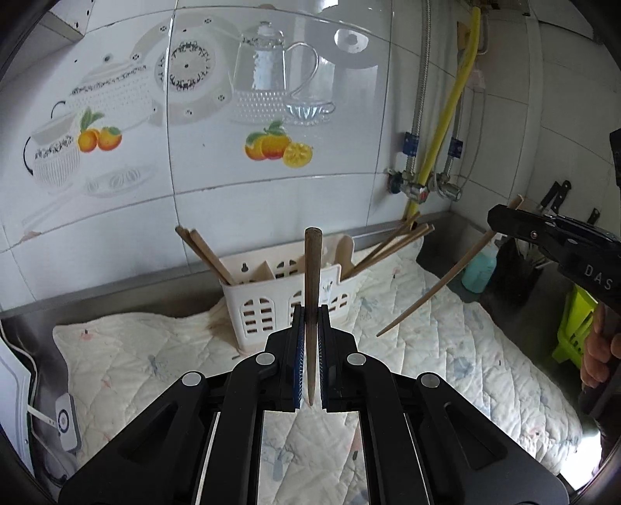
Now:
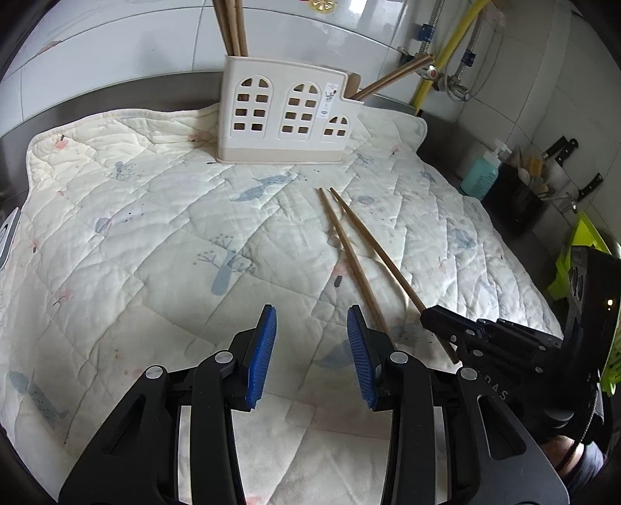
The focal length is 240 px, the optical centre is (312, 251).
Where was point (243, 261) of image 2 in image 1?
[288, 455]
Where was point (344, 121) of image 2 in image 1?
[344, 296]
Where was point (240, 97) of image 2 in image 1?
[246, 313]
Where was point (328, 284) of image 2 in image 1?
[348, 459]
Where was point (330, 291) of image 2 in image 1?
[350, 463]
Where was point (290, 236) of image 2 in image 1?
[316, 429]
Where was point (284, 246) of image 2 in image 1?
[314, 438]
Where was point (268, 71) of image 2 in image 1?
[265, 291]
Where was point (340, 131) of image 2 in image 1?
[342, 304]
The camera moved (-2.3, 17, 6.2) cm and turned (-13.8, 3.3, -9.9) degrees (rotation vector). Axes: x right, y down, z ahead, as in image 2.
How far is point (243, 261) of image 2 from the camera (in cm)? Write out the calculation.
Same point in image 1: (288, 455)
Lens distortion: too large to triangulate
Estimated depth ≈ 19.1 cm
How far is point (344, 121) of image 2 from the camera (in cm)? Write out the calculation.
Same point in image 1: (344, 296)
Lens distortion: too large to triangulate
Estimated depth ≈ 30.2 cm
